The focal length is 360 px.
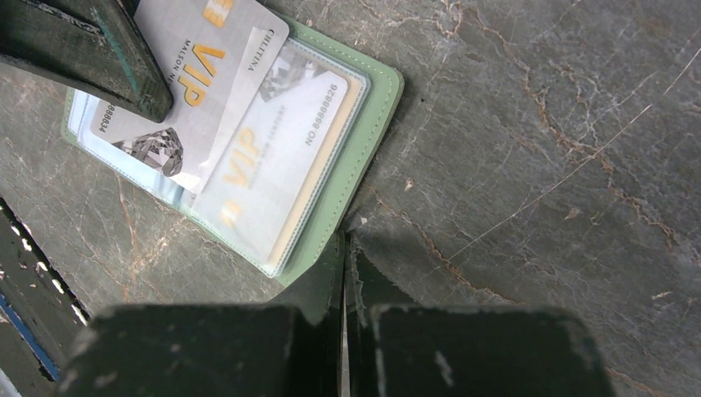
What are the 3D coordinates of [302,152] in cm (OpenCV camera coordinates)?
(-1.8, -1.8, 13.9)

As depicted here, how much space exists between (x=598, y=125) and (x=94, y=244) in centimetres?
25.5

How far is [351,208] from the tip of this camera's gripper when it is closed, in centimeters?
1.3

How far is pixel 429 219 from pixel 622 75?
0.252ft

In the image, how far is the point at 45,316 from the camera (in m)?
0.243

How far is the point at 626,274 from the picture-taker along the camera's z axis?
0.122m

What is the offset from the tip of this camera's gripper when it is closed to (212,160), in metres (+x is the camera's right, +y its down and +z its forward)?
(-0.057, -0.034, 0.005)

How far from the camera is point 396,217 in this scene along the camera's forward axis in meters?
0.145

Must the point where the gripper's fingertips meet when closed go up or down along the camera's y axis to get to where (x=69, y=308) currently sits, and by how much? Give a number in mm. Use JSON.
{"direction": "down", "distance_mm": 54}

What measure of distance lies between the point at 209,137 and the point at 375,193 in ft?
0.245

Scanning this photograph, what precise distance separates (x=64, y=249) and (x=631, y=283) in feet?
0.955

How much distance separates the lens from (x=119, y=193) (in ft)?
0.634

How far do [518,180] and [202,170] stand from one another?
0.422 feet

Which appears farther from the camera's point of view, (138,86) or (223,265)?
(223,265)

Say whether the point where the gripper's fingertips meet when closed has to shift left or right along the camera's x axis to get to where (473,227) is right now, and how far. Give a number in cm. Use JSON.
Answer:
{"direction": "right", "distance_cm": 4.9}

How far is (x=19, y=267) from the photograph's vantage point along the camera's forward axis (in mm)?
239

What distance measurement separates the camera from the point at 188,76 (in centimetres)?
14.8

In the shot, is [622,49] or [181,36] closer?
[622,49]

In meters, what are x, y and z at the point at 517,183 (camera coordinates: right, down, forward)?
(0.060, -0.006, 0.127)

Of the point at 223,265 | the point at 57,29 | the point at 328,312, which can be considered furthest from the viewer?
the point at 223,265

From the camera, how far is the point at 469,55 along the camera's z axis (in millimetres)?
122

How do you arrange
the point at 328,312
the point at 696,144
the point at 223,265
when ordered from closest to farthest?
1. the point at 328,312
2. the point at 696,144
3. the point at 223,265

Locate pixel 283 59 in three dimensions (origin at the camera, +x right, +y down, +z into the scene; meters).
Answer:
(-0.025, -0.053, 0.134)

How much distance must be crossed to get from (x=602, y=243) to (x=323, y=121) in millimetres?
107

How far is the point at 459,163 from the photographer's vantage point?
132mm

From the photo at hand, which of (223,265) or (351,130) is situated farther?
(223,265)

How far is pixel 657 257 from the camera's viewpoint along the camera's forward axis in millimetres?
118
